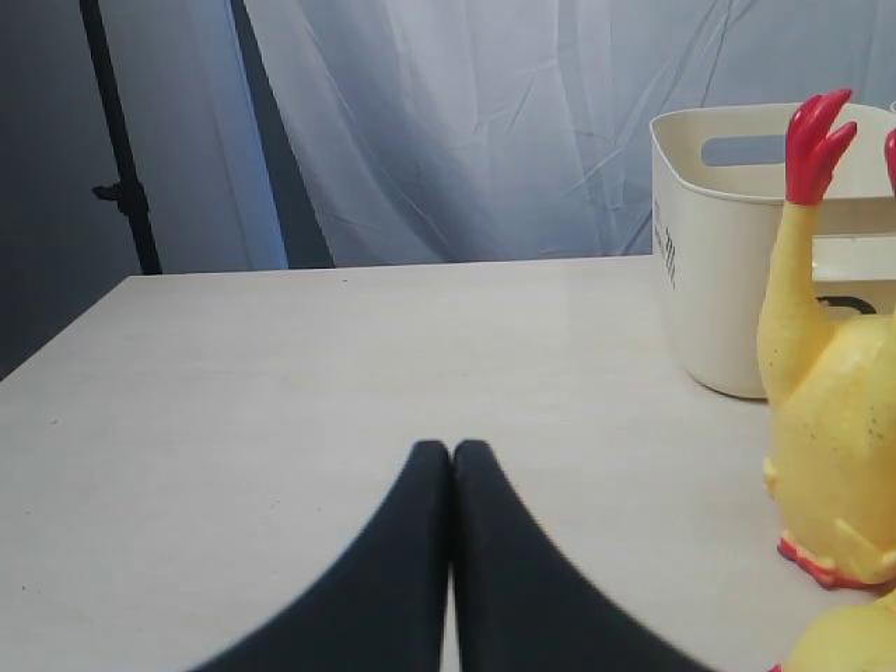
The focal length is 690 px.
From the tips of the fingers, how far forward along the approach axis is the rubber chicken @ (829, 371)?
16.1 cm
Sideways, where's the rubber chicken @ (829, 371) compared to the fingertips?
15.8 cm right
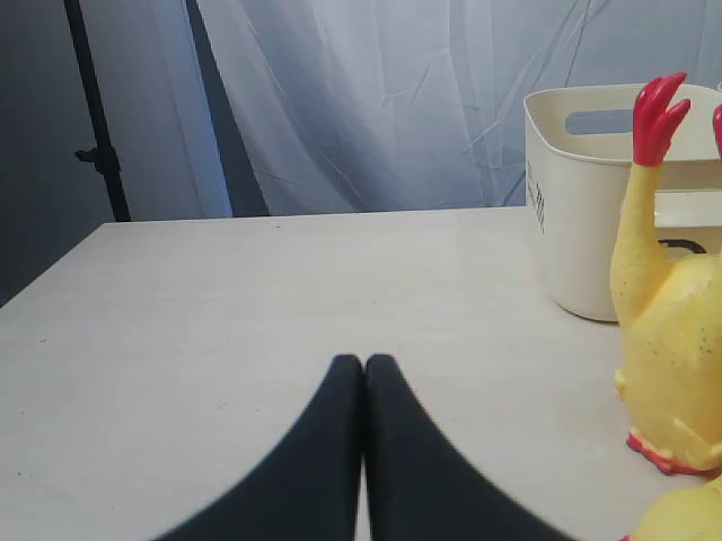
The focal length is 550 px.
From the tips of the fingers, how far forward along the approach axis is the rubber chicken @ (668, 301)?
16.0 cm
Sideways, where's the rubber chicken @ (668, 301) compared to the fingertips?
15.8 cm right
